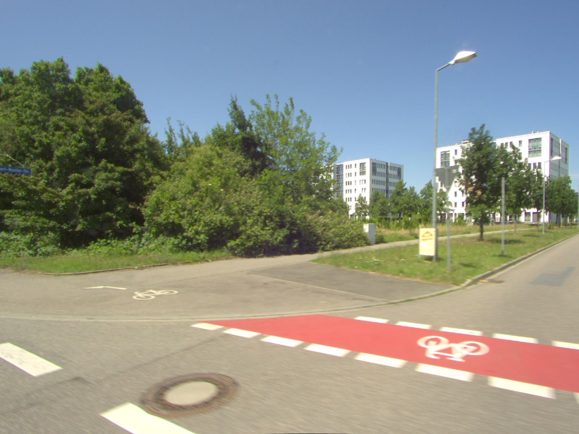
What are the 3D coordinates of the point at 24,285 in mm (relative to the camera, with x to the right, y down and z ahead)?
(-6136, 1538, 8554)

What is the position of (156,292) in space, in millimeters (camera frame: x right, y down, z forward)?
(-2892, 1589, 7873)

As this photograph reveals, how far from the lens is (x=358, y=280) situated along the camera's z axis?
31.2 ft

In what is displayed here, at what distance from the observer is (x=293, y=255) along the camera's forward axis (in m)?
15.1

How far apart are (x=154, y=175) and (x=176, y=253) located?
5.64 meters

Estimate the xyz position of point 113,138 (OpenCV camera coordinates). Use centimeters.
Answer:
(-849, -365, 1772)

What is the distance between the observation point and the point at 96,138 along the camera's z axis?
1672 cm

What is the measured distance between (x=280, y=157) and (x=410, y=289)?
13482 mm

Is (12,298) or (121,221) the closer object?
(12,298)

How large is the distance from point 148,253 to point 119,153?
243 inches

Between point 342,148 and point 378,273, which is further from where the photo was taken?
point 342,148

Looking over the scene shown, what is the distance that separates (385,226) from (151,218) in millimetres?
43970

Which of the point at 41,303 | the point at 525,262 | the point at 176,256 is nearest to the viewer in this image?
the point at 41,303

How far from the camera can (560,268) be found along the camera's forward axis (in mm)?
11822

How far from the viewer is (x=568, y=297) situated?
724cm

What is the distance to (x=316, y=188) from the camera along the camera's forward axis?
20.4 meters

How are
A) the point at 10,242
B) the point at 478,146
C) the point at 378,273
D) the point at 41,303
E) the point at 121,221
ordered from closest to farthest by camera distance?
1. the point at 41,303
2. the point at 378,273
3. the point at 121,221
4. the point at 10,242
5. the point at 478,146

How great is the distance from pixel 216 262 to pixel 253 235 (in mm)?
2113

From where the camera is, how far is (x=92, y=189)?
15.5 meters

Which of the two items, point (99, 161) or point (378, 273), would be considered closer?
point (378, 273)

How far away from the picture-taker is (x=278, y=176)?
19.5m

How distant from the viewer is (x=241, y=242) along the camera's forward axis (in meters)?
13.7

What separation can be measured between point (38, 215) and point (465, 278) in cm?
1760
